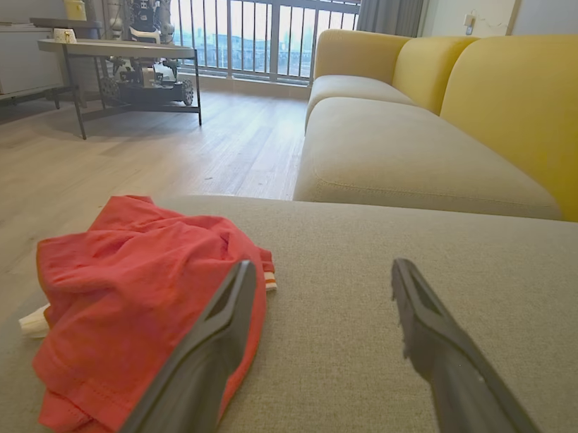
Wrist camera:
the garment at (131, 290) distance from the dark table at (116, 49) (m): 2.02
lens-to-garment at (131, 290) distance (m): 0.21
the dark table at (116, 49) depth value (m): 1.85
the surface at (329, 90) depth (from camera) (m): 1.86
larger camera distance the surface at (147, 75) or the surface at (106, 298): surface at (147, 75)
